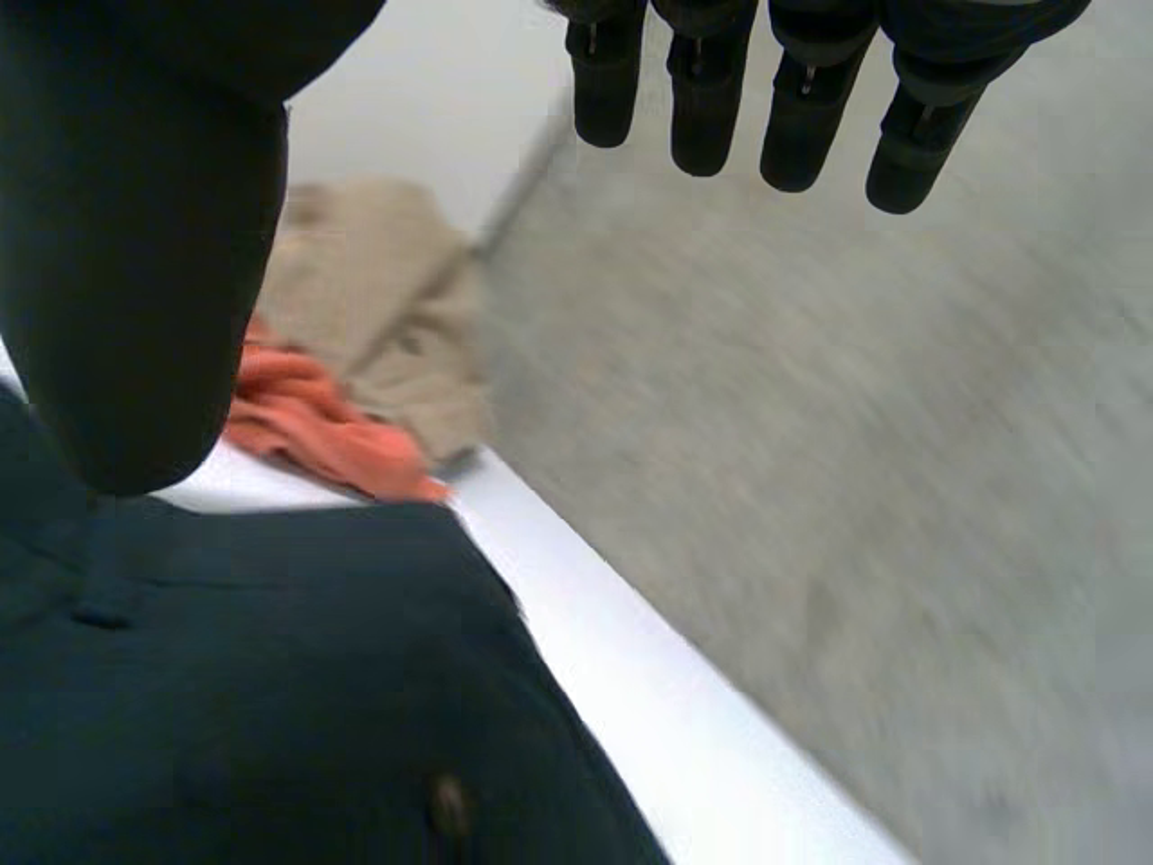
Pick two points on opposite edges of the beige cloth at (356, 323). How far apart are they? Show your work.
Real span ≈ 19.3 cm
Opposite edges: (269, 326), (473, 319)
Span in pixels = √((473 − 269)² + (326 − 319)²) = 204 px
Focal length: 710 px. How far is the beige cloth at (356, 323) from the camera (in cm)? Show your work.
Distance = focal length × real span / span in pixels = 710 × 19.3 / 204 = 67.2 cm
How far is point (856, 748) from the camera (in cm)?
57.1
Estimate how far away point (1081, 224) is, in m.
0.559
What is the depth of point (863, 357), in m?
0.633
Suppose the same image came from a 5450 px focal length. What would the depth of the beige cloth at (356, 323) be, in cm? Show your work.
Distance = focal length × real span / span in pixels = 5450 × 19.3 / 204 = 515.6 cm
